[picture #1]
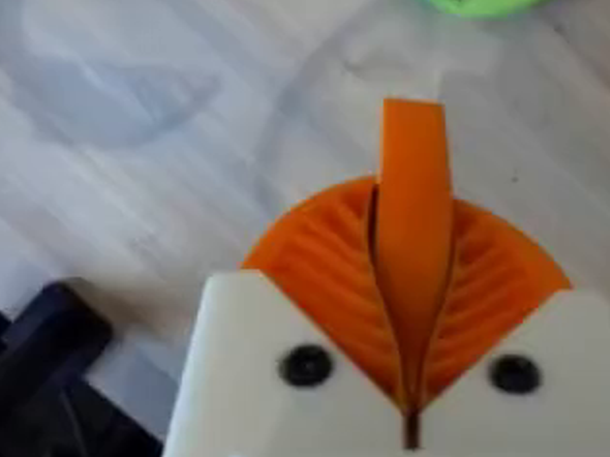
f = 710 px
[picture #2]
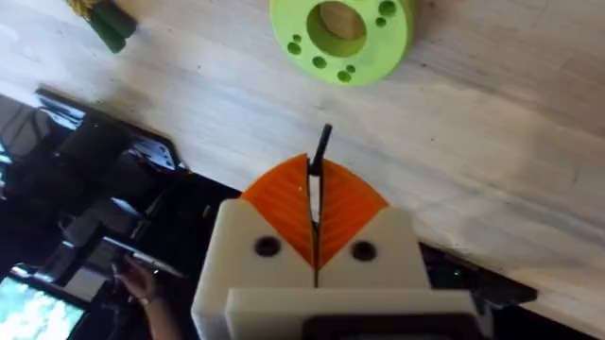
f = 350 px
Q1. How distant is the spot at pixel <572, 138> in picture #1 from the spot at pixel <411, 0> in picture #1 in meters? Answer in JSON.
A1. {"result_m": 0.101}

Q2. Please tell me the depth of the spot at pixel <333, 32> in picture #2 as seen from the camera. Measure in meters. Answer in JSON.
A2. {"result_m": 0.228}

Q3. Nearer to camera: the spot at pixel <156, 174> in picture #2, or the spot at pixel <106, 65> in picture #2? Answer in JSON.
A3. {"result": "spot at pixel <106, 65> in picture #2"}

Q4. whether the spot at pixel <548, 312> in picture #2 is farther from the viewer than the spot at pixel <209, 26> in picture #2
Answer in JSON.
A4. {"result": true}

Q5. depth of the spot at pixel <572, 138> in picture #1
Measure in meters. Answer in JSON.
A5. {"result_m": 0.328}

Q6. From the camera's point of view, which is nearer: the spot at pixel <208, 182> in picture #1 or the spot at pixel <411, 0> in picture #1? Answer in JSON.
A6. {"result": "spot at pixel <411, 0> in picture #1"}

